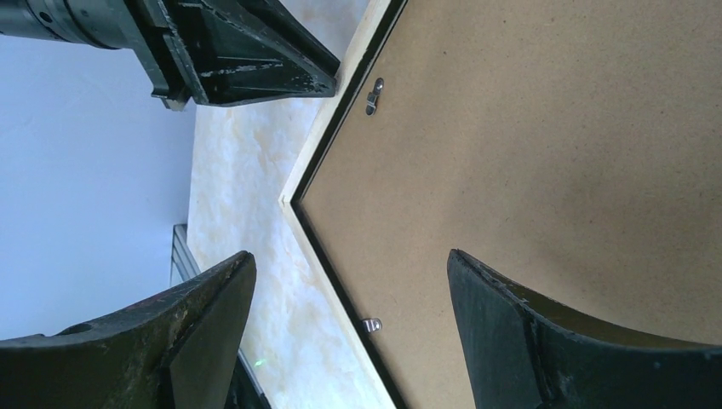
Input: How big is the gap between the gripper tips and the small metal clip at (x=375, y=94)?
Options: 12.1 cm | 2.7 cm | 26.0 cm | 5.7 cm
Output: 12.1 cm
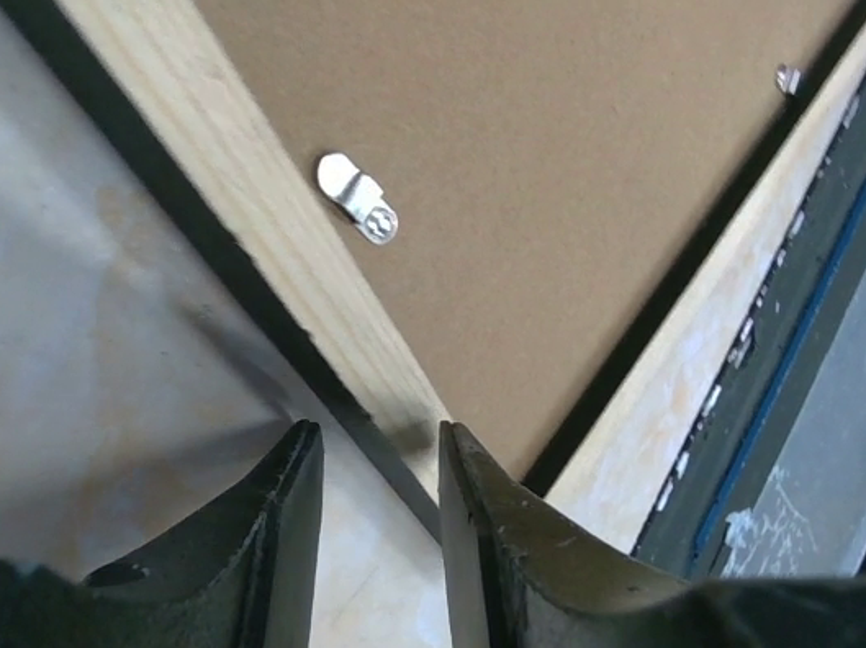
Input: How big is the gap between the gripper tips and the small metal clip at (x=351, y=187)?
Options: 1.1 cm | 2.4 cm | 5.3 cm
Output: 5.3 cm
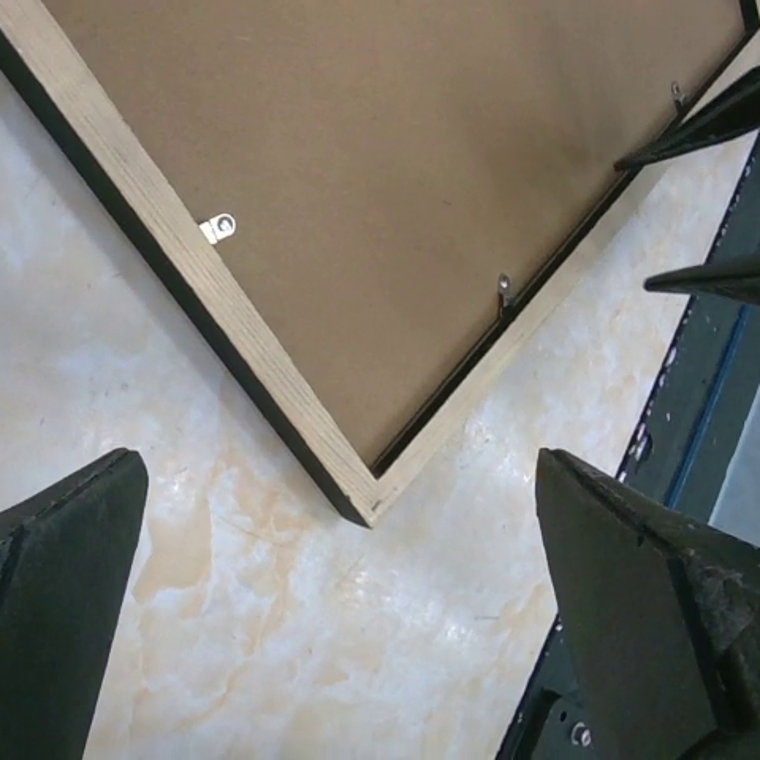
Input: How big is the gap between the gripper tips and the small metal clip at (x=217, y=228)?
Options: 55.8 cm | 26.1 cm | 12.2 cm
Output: 12.2 cm
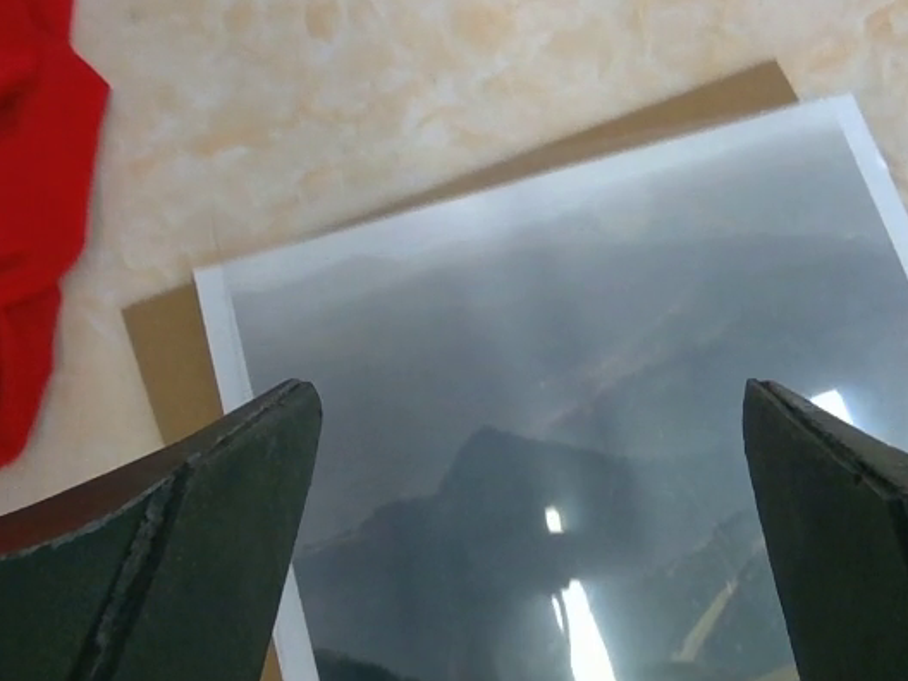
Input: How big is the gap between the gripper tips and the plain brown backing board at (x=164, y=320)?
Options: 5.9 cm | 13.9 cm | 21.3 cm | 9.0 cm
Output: 21.3 cm
